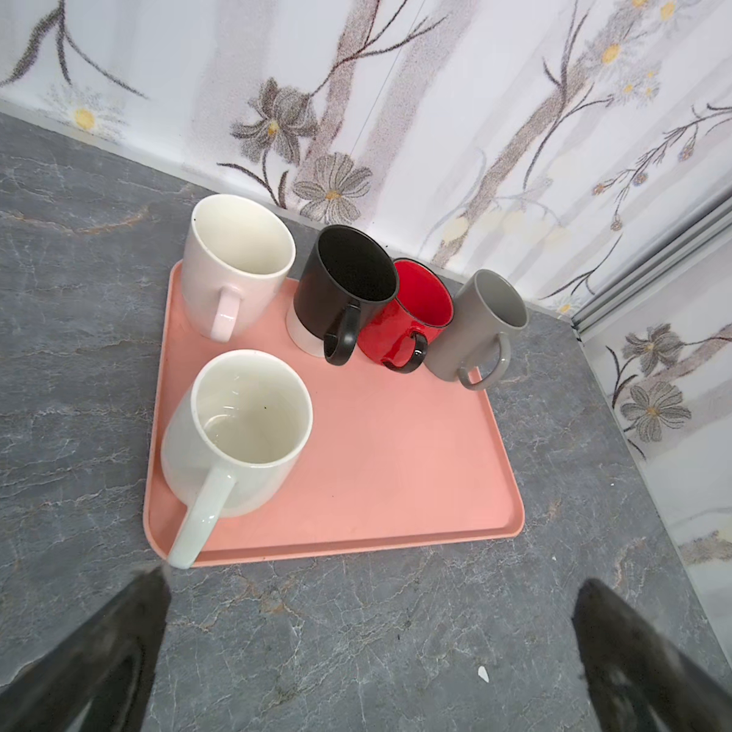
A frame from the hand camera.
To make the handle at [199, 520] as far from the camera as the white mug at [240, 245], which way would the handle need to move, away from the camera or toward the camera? away from the camera
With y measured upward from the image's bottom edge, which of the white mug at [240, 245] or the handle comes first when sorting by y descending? the white mug
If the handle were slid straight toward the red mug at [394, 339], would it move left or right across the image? right
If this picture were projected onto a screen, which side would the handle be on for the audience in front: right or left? left
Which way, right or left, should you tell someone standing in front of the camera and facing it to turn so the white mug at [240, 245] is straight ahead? right
